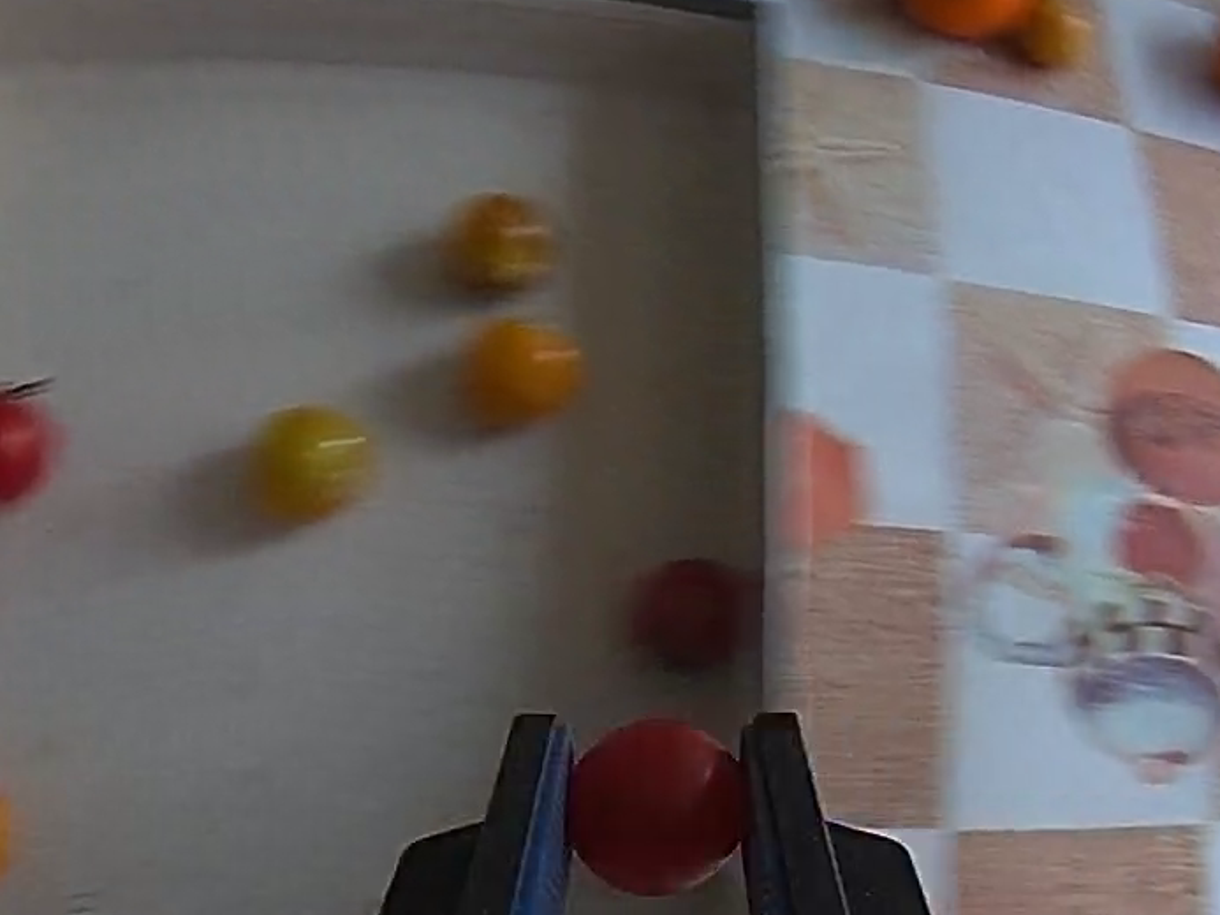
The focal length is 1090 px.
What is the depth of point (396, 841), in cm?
18.6
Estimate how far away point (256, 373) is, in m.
0.215
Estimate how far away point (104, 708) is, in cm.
18.5
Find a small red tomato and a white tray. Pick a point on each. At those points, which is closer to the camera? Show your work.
Small red tomato: at (652, 794), depth ≈ 11.3 cm
White tray: at (164, 190), depth ≈ 22.8 cm
Compare the depths: 11.3 < 22.8
Closer: small red tomato
